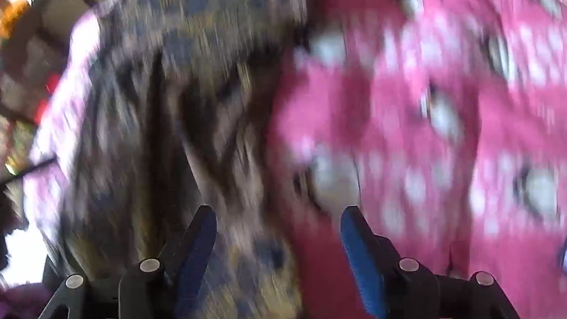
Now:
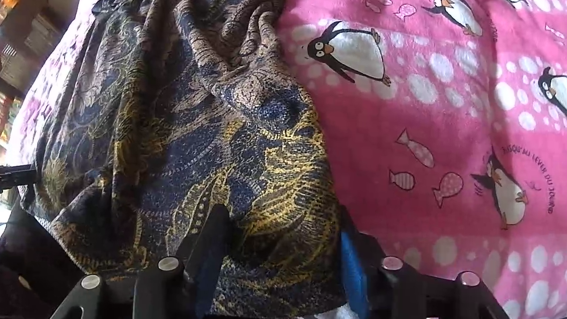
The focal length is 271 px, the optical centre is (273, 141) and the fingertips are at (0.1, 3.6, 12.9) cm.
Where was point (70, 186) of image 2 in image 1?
[103, 271]
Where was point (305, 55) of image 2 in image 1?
[290, 190]
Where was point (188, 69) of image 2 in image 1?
[190, 186]
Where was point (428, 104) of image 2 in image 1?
[395, 233]
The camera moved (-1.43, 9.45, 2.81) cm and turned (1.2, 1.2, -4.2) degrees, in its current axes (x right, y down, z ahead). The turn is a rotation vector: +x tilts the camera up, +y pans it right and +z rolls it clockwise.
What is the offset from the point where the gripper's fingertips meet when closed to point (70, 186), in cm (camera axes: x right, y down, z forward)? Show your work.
Match in image 1: (103, 271)
Lens distortion: too large to triangulate
Depth ≈ 20.0 cm
Right of the camera ≈ -19.2 cm
Down from the camera ≈ 4.3 cm
Offset = (right, down, depth) - fingertips = (-19.2, 4.3, 20.0) - (0.1, 3.6, 12.9) = (-19.3, 0.7, 7.1) cm
Between the fingers? no
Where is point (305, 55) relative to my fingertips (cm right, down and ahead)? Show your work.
Match in image 1: (290, 190)
Lens distortion: small
With the camera's turn undone = (290, 190) rotated by (-1.2, -1.2, 4.2) degrees = (281, 197)
Disparity in y = 197 - 55 = 142 px
Pixels from centre = 197 - 141 = 56 px
Depth = (focal length * move down - pixels from centre * move ahead) / disparity = (271 * 9.45 - 56 * 2.81) / 142 = (2560.95 - 157.36) / 142 = 2403.59 / 142 = 16.9 cm
Right of the camera ≈ 2.1 cm
Down from the camera ≈ -5.6 cm
Offset = (right, down, depth) - fingertips = (2.1, -5.6, 16.9) - (0.1, 3.6, 12.9) = (2.0, -9.2, 4.0) cm
Between the fingers? no
